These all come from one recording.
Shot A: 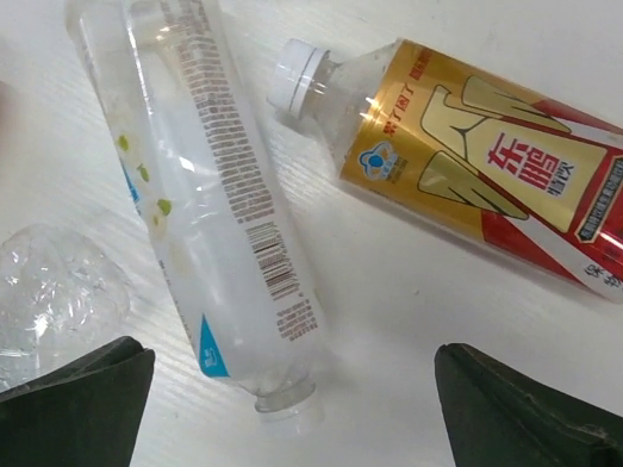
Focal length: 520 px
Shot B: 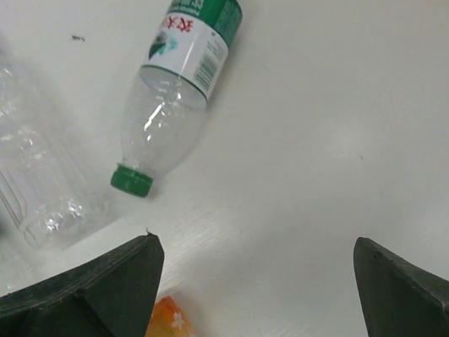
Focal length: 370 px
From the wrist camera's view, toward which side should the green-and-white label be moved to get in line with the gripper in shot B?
right

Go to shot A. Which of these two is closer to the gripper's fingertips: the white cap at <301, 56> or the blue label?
the blue label

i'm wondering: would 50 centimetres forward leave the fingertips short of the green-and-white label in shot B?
no

